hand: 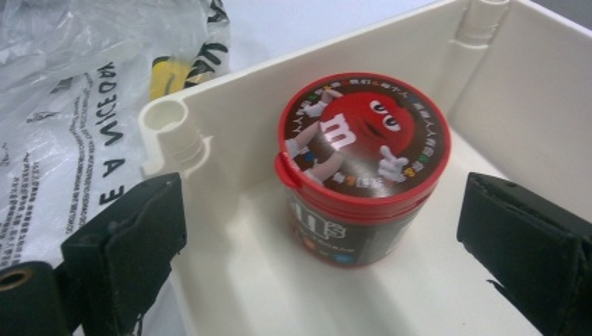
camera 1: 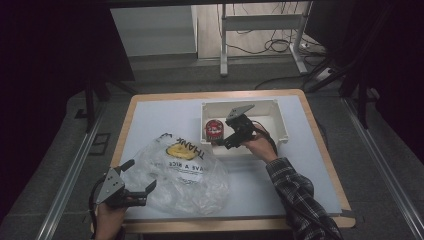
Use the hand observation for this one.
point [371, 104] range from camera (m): 0.119
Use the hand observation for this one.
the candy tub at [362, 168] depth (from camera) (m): 0.103
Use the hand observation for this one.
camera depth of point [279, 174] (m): 0.113
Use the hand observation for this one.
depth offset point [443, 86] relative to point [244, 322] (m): 0.051
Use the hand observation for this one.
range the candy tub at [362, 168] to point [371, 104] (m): 0.030
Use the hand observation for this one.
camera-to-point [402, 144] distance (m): 0.108
